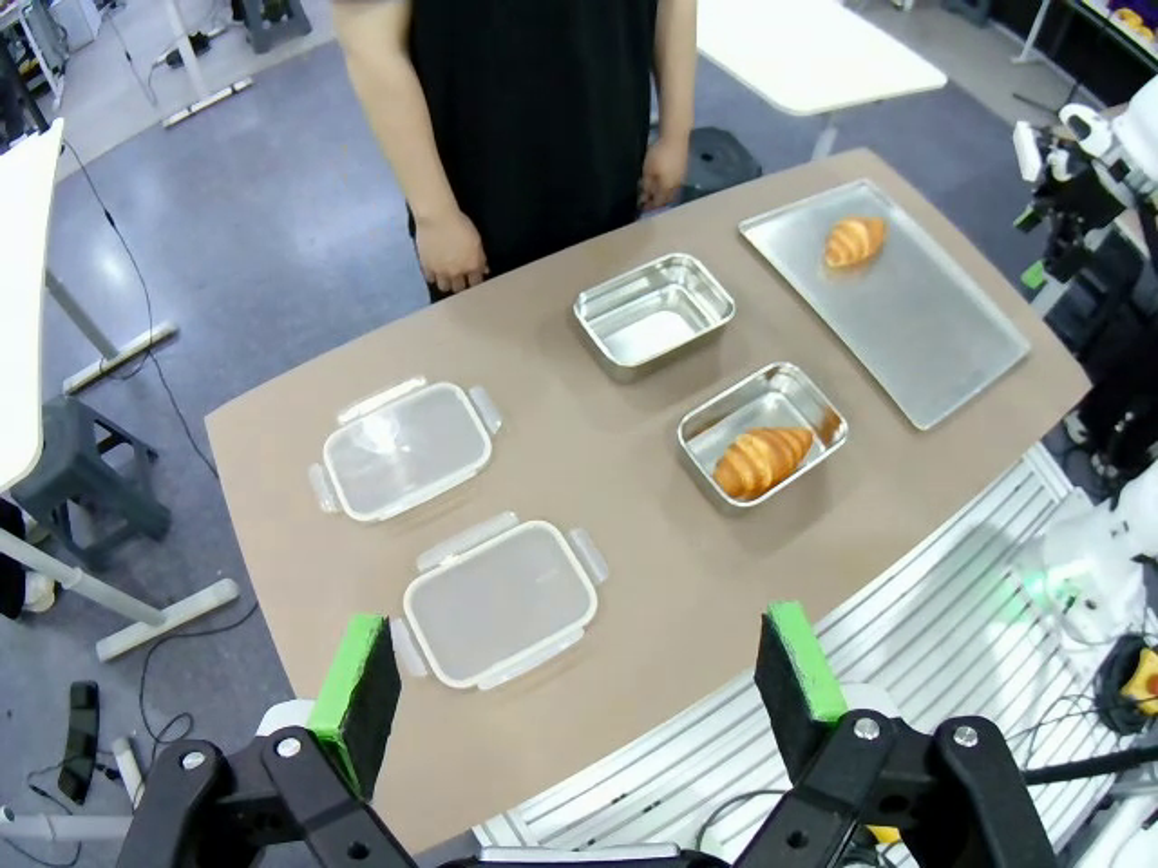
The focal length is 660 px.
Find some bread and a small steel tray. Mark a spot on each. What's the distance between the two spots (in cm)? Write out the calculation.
Bread: at (766, 456), depth ≈ 70.9 cm
Small steel tray: at (778, 396), depth ≈ 78.9 cm
Gap in the image plane ≈ 8.3 cm
Depth gap = 78.9 - 70.9 = 8.0 cm
Distance = √(gap in the image plane² + depth gap²) = √(8.3² + 8.0²) = 11.5 cm
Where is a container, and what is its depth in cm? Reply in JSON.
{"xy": [661, 308], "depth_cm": 86.4}
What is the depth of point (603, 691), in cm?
63.4
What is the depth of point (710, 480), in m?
0.687
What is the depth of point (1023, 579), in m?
0.819
